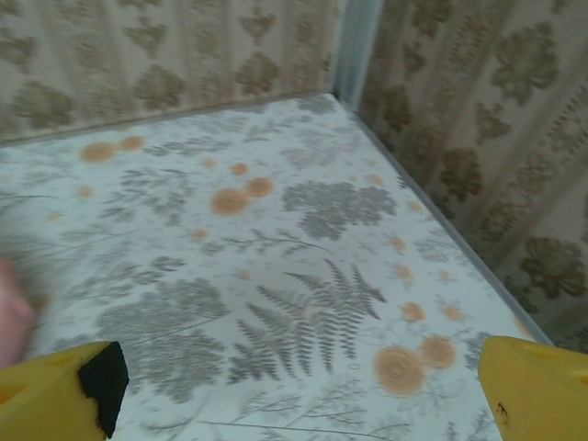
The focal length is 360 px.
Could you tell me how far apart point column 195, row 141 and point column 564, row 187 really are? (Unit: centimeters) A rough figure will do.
Estimated: 40 centimeters.
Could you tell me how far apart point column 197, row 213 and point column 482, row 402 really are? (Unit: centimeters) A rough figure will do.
Estimated: 31 centimeters.
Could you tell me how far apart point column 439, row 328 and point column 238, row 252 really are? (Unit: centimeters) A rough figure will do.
Estimated: 20 centimeters.
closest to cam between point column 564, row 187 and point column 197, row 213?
Point column 564, row 187 is in front.
